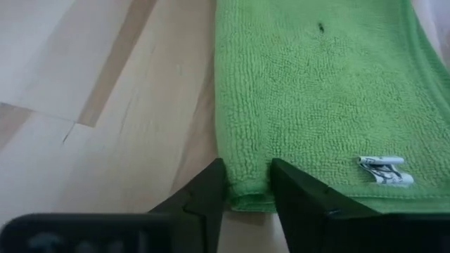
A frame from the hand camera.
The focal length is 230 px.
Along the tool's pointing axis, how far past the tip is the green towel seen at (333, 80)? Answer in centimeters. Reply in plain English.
To be level with the green towel, the gripper must still advance 4.9cm.
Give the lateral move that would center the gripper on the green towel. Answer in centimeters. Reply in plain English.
Lining my fingers up with the green towel takes a sideways move of 5.8cm to the right.
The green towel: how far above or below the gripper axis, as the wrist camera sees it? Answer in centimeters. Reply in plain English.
In the gripper frame, the vertical correction needed to align with the green towel is 3.3cm up.
